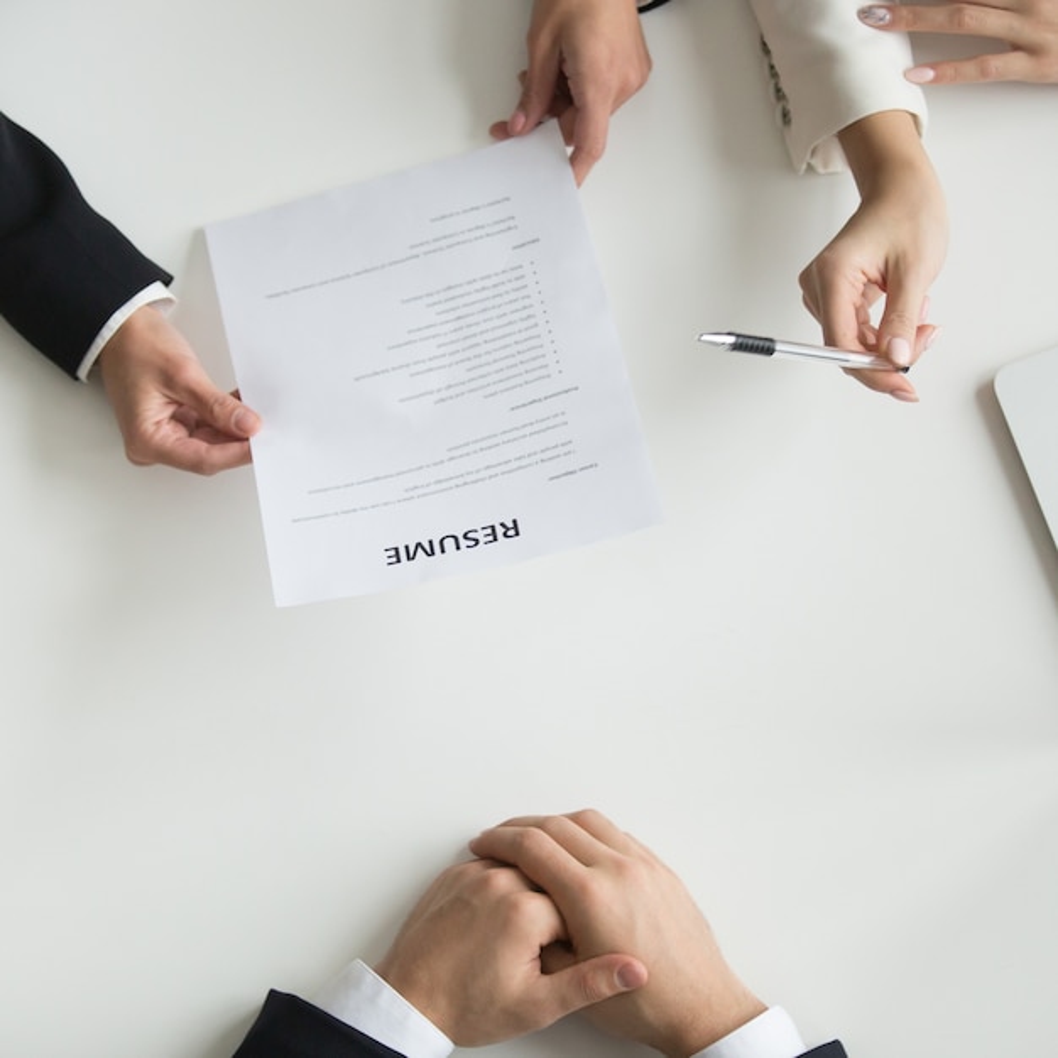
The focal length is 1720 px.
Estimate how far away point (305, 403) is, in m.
1.076
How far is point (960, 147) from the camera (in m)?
1.122
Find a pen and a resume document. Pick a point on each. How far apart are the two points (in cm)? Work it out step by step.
Pen: pixel (798, 352), depth ≈ 98.1 cm
Resume document: pixel (430, 374), depth ≈ 107.0 cm
Difference across the image ≈ 21.5 cm
Depth difference = 107.0 − 98.1 = 8.9 cm
Total distance = √(difference across the image² + depth difference²) = √(21.5² + 8.9²) = 23.3 cm
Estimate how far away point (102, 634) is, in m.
1.059
